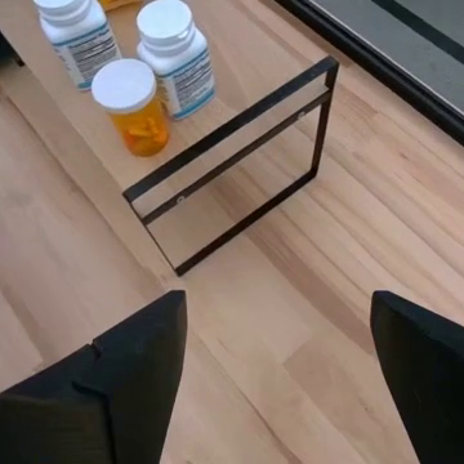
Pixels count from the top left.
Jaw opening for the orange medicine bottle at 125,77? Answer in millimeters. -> 39 mm
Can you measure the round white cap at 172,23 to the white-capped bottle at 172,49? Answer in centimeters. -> 1.7 cm
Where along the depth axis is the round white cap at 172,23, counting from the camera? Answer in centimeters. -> 29.2 cm
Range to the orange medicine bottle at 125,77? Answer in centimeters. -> 29.9 cm
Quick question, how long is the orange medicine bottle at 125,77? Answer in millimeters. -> 74 mm
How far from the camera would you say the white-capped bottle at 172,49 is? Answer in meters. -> 0.296 m
